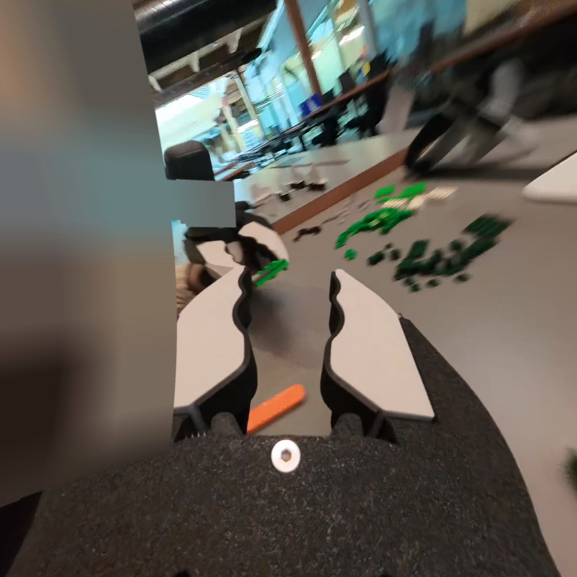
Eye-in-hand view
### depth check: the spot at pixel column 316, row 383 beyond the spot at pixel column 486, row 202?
no

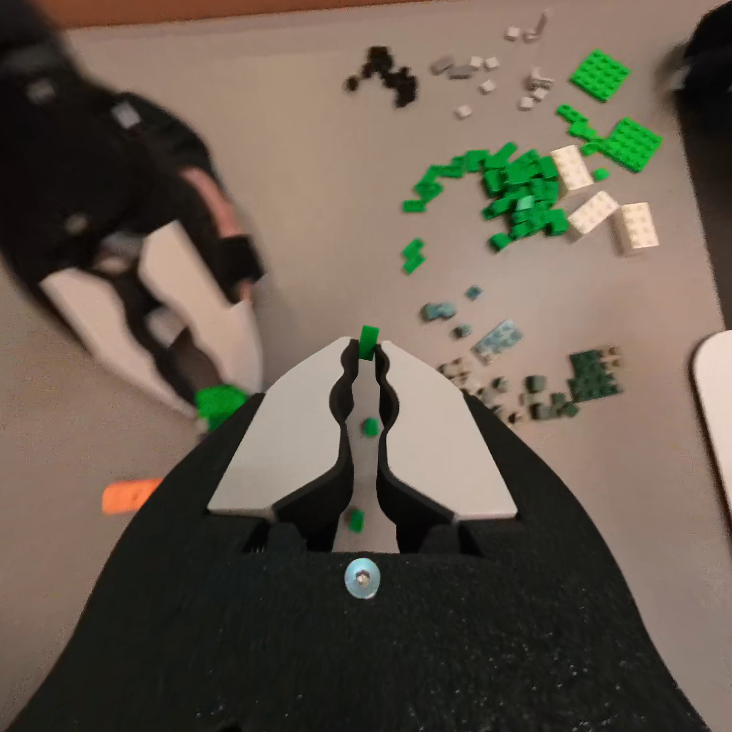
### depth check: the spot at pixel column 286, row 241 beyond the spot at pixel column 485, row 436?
yes

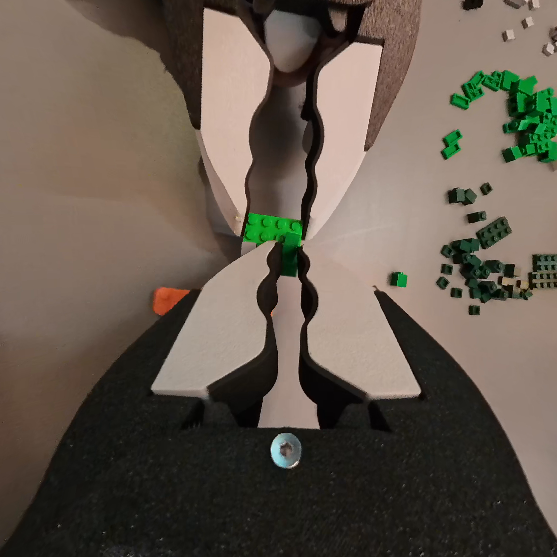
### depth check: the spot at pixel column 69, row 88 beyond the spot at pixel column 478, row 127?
no

